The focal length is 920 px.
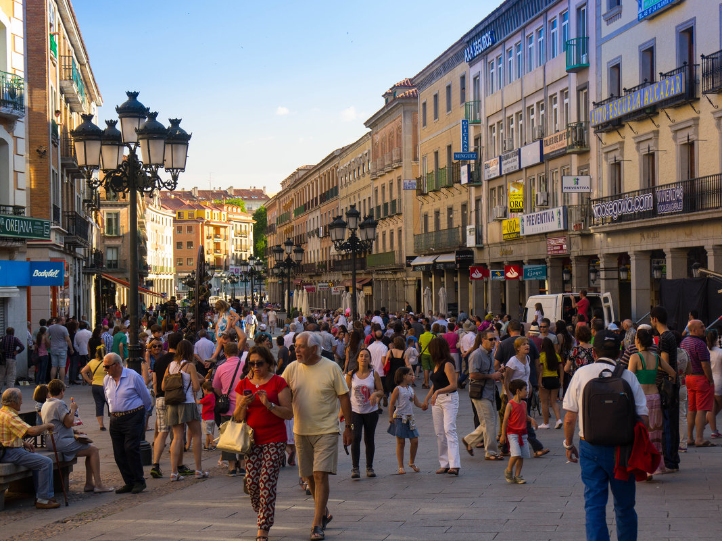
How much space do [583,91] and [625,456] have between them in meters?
28.5

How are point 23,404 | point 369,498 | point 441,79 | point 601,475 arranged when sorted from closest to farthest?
point 601,475 → point 369,498 → point 23,404 → point 441,79

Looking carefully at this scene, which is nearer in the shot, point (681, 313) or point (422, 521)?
point (422, 521)

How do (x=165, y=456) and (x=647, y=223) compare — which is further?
(x=647, y=223)

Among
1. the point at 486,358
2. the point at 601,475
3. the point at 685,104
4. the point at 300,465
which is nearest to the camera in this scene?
the point at 601,475

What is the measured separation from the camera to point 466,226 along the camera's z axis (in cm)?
4523

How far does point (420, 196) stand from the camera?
2081 inches

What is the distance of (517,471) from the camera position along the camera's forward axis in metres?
10.3

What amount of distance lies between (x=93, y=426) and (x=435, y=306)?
118ft

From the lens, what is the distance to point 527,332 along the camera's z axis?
822 inches

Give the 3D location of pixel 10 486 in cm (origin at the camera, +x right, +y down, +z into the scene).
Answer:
(-404, 249, 1063)

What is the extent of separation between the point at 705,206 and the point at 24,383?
750 inches

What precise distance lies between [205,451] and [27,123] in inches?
787

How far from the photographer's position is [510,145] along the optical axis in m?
39.9

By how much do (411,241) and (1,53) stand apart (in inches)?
1302

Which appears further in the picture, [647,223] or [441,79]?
[441,79]

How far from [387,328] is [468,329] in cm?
514

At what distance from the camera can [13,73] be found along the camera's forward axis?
1060 inches

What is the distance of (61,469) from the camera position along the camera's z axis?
10.5 metres

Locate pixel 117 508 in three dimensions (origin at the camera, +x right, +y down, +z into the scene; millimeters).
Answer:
(-2655, 2592, 10057)

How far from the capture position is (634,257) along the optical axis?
2947 centimetres

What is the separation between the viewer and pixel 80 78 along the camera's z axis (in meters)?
43.2

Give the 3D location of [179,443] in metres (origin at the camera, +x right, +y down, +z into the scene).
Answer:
(-2.26, 2.16, 11.49)
